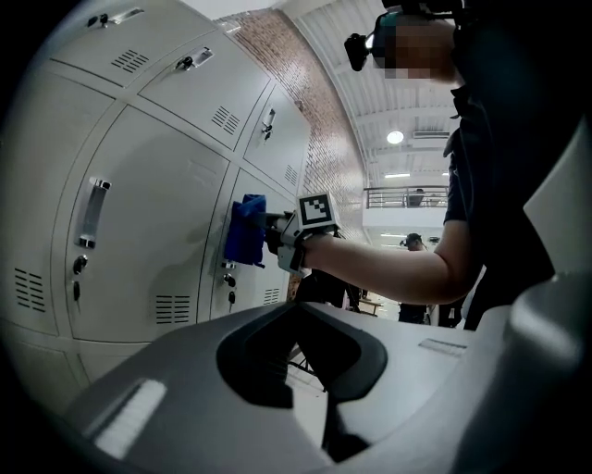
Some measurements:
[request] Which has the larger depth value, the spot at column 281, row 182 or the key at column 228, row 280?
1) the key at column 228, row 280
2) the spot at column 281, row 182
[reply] 2
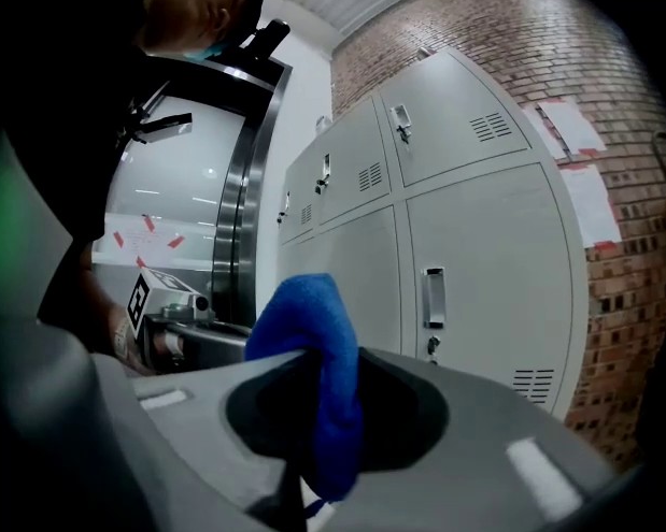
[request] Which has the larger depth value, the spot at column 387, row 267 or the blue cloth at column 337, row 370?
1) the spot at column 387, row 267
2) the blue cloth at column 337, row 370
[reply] 1
